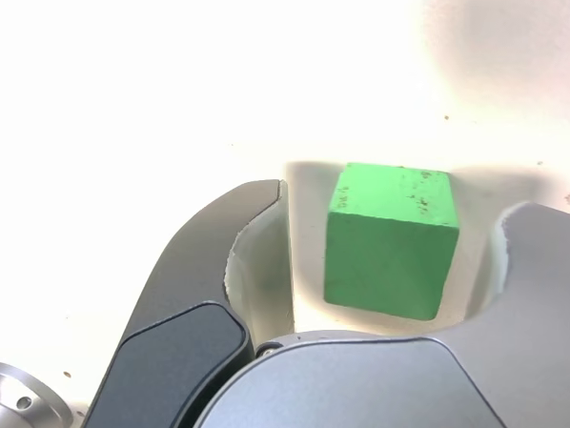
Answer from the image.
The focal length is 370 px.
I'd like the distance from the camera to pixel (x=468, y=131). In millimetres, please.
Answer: 130mm
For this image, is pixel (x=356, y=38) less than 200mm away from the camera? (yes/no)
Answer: Yes
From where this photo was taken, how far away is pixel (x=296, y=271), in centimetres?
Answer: 18.5cm
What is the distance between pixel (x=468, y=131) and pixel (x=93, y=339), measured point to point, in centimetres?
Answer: 28.6cm
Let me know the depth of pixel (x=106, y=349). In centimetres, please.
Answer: 27.9cm
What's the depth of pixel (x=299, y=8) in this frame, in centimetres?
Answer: 12.6cm
